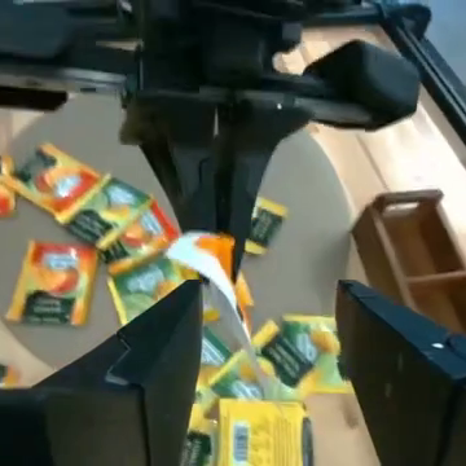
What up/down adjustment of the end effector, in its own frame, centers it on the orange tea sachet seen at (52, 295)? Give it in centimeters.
down: 12.6 centimeters
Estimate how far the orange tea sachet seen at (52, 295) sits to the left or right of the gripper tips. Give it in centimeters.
left: 17.4 centimeters
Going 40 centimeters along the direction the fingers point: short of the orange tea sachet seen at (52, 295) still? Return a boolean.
false
